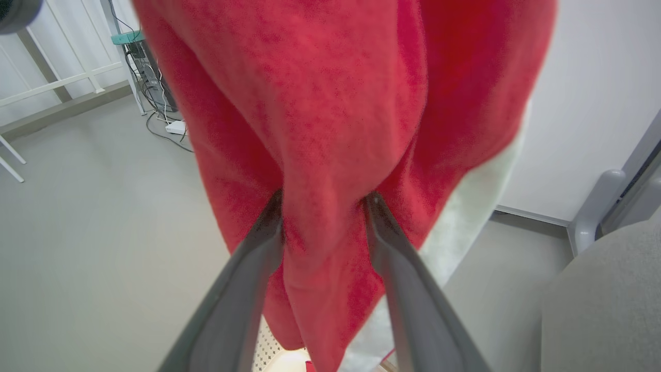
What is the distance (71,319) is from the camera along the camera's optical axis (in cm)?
59.4

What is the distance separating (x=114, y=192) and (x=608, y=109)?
1.518 metres

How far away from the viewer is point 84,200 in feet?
3.251

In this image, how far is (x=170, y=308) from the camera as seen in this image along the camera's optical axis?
0.600 metres

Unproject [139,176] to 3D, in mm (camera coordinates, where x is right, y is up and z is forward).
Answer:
(-830, 38, 1091)

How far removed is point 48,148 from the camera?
1.465 m

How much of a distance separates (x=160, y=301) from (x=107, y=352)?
137 millimetres

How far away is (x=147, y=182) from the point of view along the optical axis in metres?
1.045

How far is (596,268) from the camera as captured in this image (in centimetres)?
31.1

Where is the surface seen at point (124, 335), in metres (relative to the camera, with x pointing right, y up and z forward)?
(-0.467, -0.342, 0.554)

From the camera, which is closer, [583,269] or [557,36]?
[583,269]

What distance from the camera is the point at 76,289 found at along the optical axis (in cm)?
66.0

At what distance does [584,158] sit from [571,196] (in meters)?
0.099

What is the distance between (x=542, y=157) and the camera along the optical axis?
0.536m

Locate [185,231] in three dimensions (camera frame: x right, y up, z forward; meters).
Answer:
(-0.459, -0.147, 0.804)

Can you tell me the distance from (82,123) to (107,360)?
198.6 cm

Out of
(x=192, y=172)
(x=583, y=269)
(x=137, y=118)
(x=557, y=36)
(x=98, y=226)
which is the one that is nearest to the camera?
(x=583, y=269)

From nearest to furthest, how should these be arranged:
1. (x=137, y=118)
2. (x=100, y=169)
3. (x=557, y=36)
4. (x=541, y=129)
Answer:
(x=557, y=36), (x=541, y=129), (x=100, y=169), (x=137, y=118)

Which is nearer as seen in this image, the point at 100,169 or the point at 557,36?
the point at 557,36

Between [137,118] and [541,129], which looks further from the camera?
[137,118]

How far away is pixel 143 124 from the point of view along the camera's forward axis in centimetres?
157.8

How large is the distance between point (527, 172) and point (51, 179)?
6.250 feet

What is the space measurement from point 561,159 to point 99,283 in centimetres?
118.7
